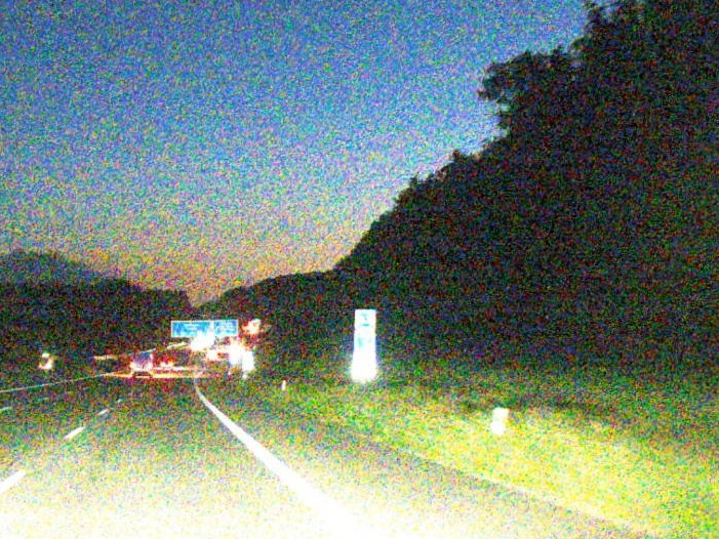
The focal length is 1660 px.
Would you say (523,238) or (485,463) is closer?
(485,463)

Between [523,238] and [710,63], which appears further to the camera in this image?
[523,238]

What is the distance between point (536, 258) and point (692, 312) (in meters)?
28.8

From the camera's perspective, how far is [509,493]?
2177cm

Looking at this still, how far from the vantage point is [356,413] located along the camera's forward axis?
152 feet

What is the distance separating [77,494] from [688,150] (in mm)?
32229

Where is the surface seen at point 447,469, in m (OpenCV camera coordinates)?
(1.42, 3.10, 26.97)

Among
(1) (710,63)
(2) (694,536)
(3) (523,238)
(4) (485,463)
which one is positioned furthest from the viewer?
(3) (523,238)

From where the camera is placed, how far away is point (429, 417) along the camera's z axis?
34255 millimetres

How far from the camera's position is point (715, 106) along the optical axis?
148 feet

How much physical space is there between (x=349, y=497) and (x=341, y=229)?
37376mm

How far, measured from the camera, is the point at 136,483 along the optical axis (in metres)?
22.9

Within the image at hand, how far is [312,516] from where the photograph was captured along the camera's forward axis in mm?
17828

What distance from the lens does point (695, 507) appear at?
54.1 ft

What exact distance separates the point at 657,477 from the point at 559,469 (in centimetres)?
311

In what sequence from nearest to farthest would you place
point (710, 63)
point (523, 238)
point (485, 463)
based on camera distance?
point (485, 463)
point (710, 63)
point (523, 238)

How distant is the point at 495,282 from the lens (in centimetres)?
7021

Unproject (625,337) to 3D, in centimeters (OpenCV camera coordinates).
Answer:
(544, 137, 3487)

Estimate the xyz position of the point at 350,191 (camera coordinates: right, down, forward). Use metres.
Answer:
(-0.34, -2.56, 57.70)

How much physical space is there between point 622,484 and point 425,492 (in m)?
3.69

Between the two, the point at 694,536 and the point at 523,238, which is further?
the point at 523,238

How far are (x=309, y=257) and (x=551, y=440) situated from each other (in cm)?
3455

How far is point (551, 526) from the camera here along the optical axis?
1736 centimetres
